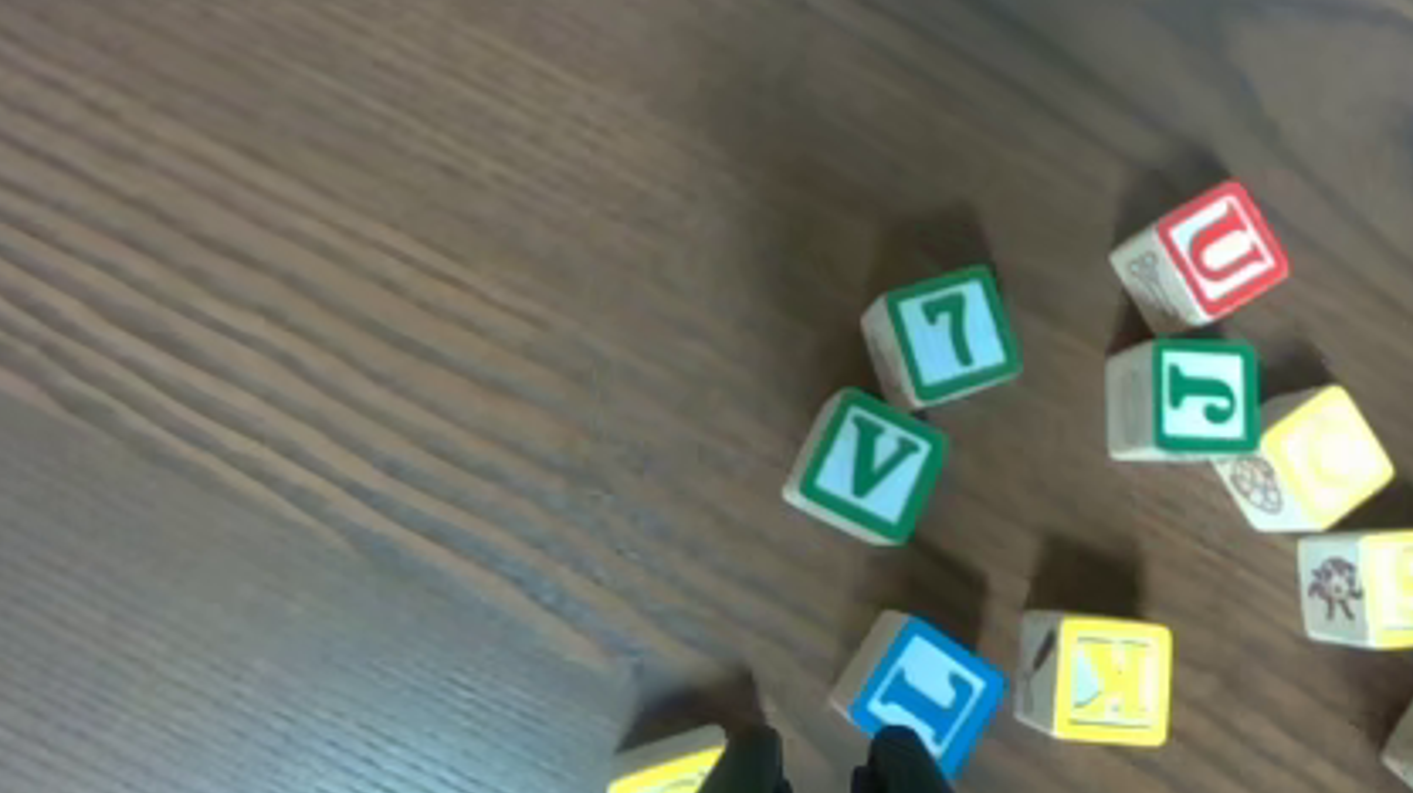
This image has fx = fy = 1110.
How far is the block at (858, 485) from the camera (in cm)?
27.5
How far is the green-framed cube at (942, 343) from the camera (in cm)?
28.0
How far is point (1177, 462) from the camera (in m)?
0.316
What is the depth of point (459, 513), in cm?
28.5
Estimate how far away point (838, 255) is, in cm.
30.9
